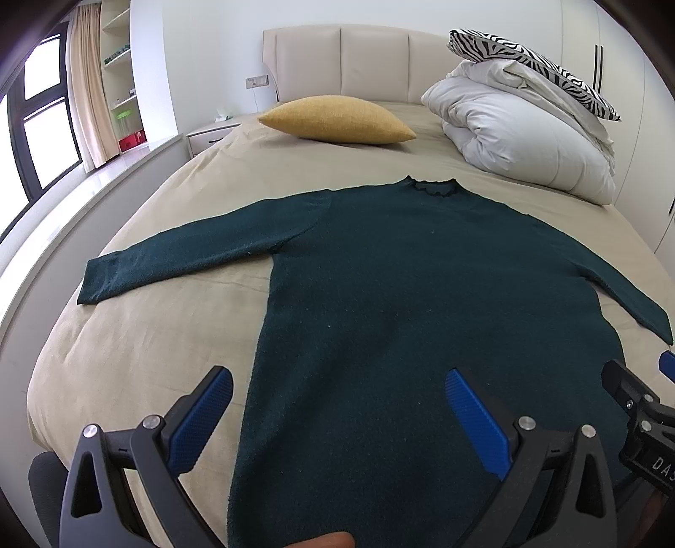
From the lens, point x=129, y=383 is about 7.2 inches away.
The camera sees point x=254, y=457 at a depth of 6.1 inches.
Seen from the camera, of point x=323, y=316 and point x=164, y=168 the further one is point x=164, y=168.
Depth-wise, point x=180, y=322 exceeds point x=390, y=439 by 2.7 inches.
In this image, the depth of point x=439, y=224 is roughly 14.2 inches.
